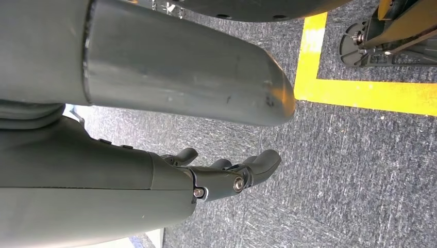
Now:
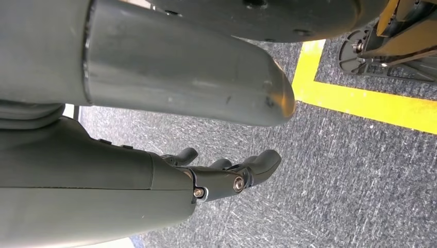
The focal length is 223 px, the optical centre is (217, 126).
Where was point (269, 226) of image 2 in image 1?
[288, 233]
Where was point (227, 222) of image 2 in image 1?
[242, 233]
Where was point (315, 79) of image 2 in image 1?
[317, 77]
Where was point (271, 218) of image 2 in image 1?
[289, 224]
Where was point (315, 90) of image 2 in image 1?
[319, 88]
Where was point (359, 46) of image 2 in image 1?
[359, 38]
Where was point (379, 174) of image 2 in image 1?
[397, 166]
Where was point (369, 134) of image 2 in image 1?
[380, 125]
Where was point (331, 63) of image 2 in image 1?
[332, 59]
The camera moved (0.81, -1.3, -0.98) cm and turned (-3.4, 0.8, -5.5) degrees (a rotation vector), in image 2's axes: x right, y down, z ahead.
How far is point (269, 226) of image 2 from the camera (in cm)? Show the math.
In image 1: (288, 233)
Lens distortion: small
Corrected for the turn = (288, 233) rotated by (3.4, -0.8, 5.5) degrees = (273, 223)
Parallax in x = 273 - 269 = 4 px, too small to triangulate
Estimated depth: about 67.6 cm
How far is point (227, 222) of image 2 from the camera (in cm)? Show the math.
In image 1: (242, 233)
Lens distortion: small
Corrected for the turn = (242, 233) rotated by (3.4, -0.8, 5.5) degrees = (229, 219)
Parallax in y = 219 - 222 = -3 px, too small to triangulate
Estimated depth: about 80.1 cm
